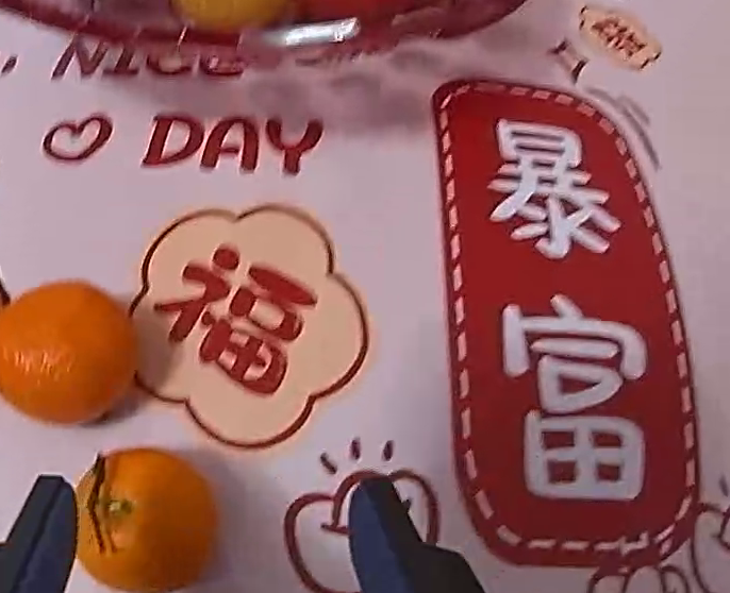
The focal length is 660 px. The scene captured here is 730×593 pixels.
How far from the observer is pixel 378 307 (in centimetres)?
21.8

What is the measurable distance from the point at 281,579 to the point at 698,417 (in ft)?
0.50

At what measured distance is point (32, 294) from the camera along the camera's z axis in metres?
0.17

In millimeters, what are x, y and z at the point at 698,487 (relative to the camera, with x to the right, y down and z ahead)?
(117, 61, 195)

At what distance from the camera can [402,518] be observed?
0.11 meters

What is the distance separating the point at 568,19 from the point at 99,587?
34.8cm

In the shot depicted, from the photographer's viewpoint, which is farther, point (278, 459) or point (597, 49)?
point (597, 49)

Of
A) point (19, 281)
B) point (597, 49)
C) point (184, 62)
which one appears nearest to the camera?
point (19, 281)

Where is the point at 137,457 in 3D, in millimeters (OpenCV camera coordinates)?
(-56, 40, 151)

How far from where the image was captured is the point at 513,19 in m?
0.32

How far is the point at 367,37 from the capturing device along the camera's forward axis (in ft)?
0.62

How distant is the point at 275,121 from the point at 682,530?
218 mm

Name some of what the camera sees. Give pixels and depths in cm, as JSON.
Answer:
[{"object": "larger orange", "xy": [62, 351], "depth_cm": 16.0}, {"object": "mandarin", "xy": [147, 521], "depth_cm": 14.1}]

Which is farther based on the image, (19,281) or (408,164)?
(408,164)

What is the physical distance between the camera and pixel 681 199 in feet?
0.86

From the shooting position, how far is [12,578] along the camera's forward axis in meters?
0.07

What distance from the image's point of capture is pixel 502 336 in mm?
217

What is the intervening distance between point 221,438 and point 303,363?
1.39 inches
